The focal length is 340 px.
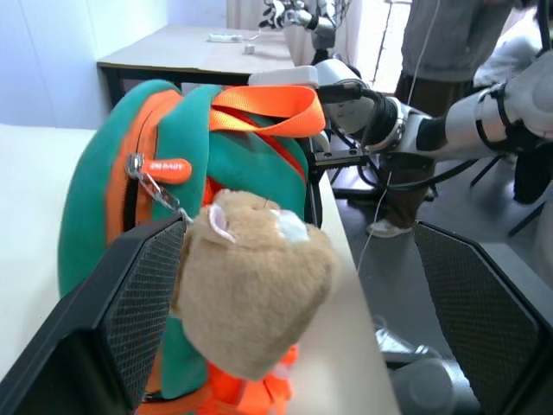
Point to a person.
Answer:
(449, 35)

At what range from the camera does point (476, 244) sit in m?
0.079

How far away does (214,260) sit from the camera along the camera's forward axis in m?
0.127

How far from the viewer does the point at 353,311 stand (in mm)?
366

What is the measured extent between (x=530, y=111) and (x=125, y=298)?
34.6 centimetres

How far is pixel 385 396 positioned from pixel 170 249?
0.287 m

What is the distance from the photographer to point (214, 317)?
126mm

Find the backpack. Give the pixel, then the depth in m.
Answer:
(104, 190), 0.163 m

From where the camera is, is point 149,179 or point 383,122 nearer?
point 149,179

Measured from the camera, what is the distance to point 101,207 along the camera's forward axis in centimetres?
16.2

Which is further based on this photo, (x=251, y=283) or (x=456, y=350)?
(x=251, y=283)

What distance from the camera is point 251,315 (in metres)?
0.122

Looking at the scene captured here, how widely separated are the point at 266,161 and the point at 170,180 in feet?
0.254

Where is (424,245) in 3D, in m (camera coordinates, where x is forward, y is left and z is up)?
(0.105, -0.046, -0.011)

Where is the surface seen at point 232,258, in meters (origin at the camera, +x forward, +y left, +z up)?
(0.125, 0.016, -0.018)

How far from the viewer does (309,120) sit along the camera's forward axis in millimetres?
221

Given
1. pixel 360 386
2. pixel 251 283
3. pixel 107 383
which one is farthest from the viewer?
pixel 360 386

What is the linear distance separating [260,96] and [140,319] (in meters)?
0.190

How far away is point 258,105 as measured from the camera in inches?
9.09
